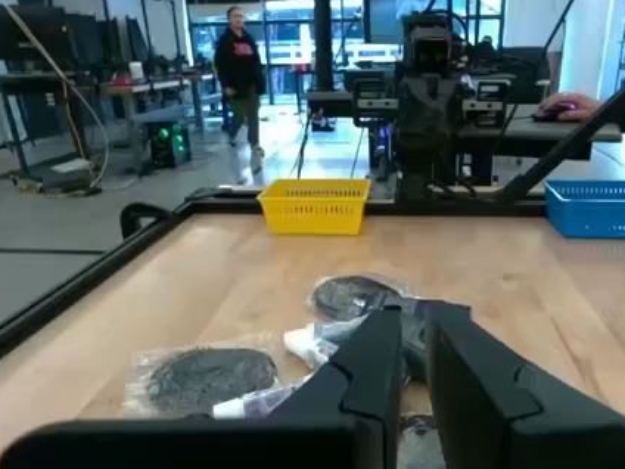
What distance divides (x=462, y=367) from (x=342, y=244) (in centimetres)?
57.9

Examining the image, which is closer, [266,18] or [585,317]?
[585,317]

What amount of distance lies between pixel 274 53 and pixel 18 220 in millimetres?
2321

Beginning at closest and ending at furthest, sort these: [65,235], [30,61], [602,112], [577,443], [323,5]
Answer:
[577,443] → [602,112] → [323,5] → [65,235] → [30,61]

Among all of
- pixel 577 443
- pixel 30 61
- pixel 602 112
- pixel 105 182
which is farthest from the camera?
pixel 105 182

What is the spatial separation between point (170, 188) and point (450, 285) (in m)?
3.44

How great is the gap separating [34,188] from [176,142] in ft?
3.61

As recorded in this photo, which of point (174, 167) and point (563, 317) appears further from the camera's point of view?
point (174, 167)

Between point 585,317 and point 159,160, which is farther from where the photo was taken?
point 159,160

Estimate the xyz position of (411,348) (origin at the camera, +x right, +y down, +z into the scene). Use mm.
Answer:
(74, 84, 346)

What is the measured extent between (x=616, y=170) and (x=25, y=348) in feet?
3.03

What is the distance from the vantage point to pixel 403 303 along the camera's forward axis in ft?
1.54

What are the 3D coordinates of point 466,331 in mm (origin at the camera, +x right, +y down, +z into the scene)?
(29, 18, 86)

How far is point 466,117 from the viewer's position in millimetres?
557

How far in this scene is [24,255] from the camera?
2788 millimetres

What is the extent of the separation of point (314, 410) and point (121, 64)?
4287mm

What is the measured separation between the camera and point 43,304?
51.0 centimetres

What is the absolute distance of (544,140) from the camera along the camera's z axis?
3.308ft

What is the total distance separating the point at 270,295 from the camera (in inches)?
20.76

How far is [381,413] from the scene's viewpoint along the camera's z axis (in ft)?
0.19

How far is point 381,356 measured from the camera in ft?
0.25

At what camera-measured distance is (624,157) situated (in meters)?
0.82

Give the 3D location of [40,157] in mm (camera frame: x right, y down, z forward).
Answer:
(-2354, -676, 4424)
